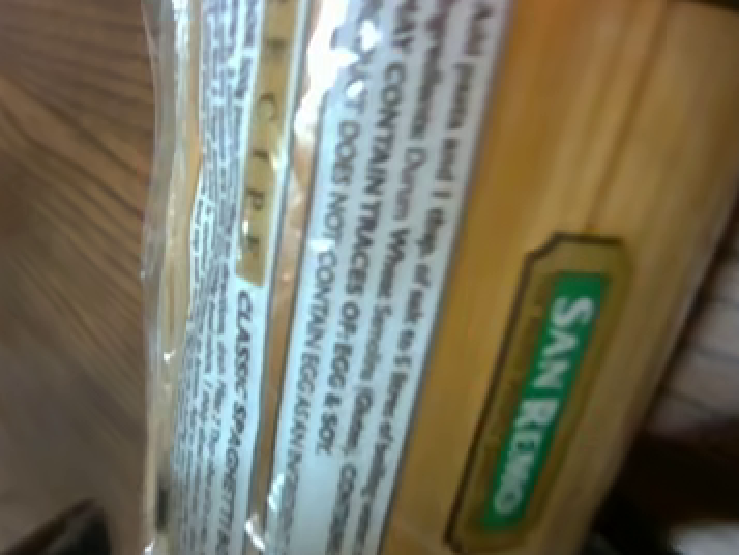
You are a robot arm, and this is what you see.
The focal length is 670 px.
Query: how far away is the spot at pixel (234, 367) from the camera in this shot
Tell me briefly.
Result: The depth of the spot at pixel (234, 367) is 6.6 centimeters.
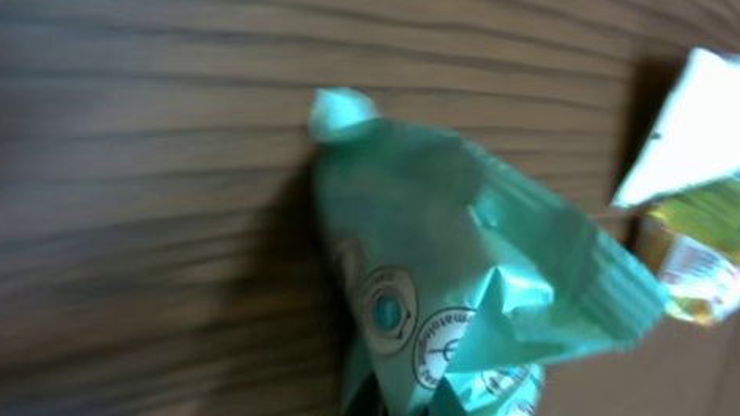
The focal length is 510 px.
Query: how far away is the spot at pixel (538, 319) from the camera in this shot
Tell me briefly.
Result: The depth of the spot at pixel (538, 319) is 8.8 centimeters.
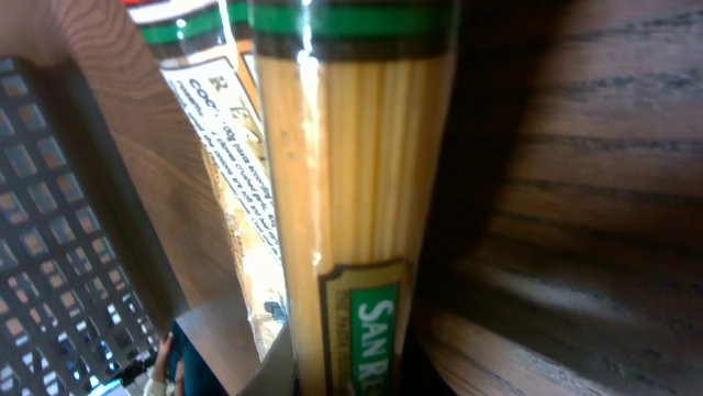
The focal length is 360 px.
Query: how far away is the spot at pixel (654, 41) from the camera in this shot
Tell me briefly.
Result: The depth of the spot at pixel (654, 41) is 4.6 centimeters.
